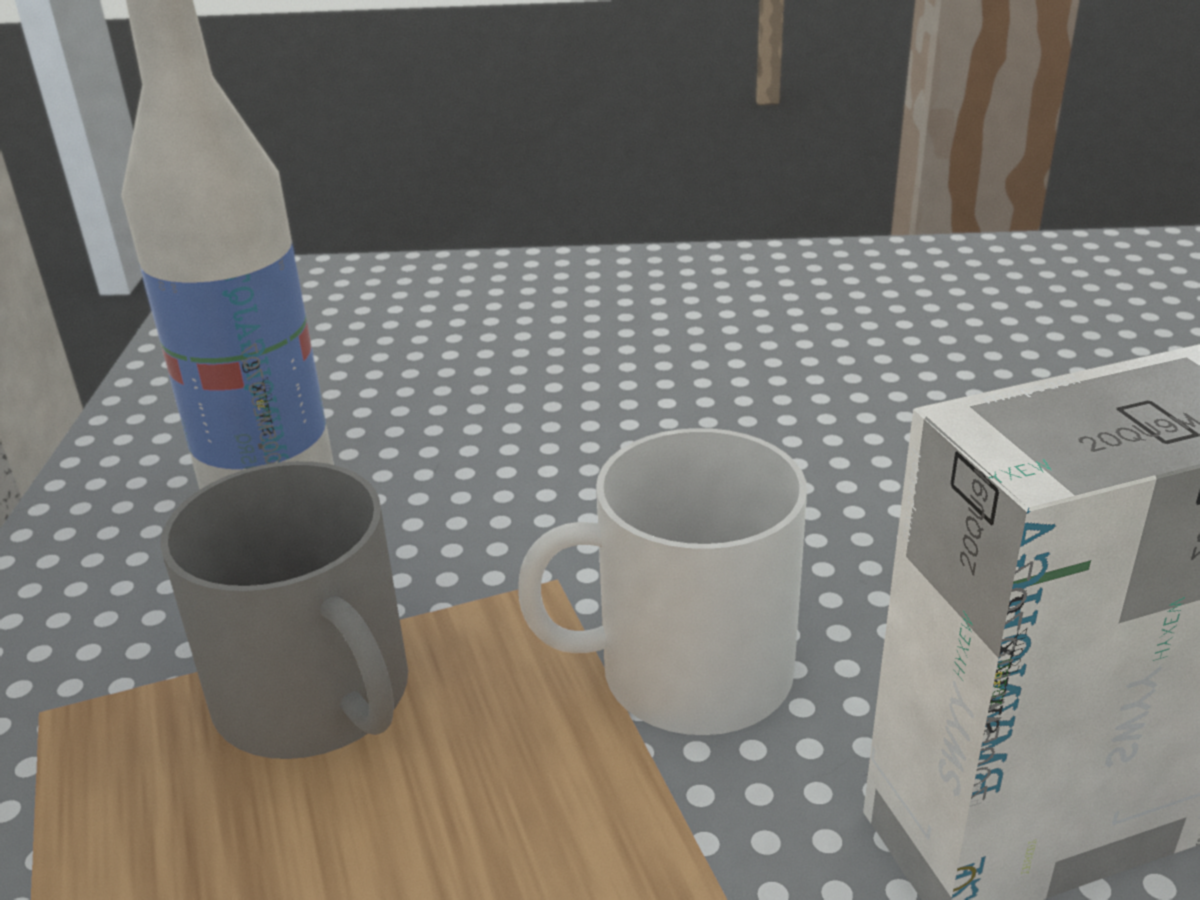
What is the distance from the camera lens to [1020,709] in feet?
1.260

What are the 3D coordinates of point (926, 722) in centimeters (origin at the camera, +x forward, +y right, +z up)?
(42.0, 11.4, -9.5)

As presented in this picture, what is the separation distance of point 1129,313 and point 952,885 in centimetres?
54.5

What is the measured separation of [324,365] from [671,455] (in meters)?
0.358

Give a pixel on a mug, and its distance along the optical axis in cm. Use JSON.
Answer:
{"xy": [688, 601], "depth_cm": 48.7}

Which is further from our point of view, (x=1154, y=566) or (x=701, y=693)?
(x=701, y=693)

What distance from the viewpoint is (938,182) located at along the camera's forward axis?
1.913 m

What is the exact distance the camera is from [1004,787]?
40.4 cm

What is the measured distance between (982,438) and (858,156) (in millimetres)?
2867

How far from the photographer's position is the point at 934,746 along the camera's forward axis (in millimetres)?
418

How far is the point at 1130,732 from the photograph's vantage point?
16.23 inches

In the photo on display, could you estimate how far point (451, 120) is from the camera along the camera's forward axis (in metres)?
3.447

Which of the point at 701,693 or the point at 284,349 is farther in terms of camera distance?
the point at 284,349

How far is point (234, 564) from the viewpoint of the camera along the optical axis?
56.0cm

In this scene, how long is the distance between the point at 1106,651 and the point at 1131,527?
0.050m

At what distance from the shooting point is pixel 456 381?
798 mm

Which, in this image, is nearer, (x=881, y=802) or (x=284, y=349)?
(x=881, y=802)

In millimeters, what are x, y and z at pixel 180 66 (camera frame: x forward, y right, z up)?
(553, -193, 176)
